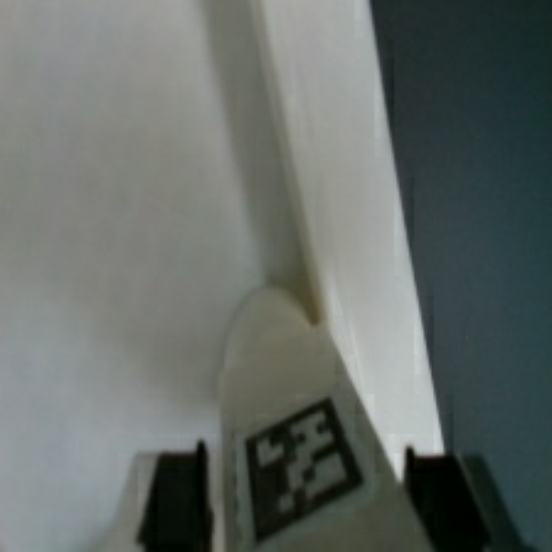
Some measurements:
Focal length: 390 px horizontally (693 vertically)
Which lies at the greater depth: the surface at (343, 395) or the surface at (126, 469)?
The surface at (126, 469).
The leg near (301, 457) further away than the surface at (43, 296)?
No.
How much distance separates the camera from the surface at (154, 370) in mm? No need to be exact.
131 mm.
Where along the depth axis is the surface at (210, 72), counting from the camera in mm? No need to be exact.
121 mm.
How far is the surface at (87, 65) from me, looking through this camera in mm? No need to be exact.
116 mm.
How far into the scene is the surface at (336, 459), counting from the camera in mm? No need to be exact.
66 mm.
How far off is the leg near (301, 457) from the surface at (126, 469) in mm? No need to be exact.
89 mm.
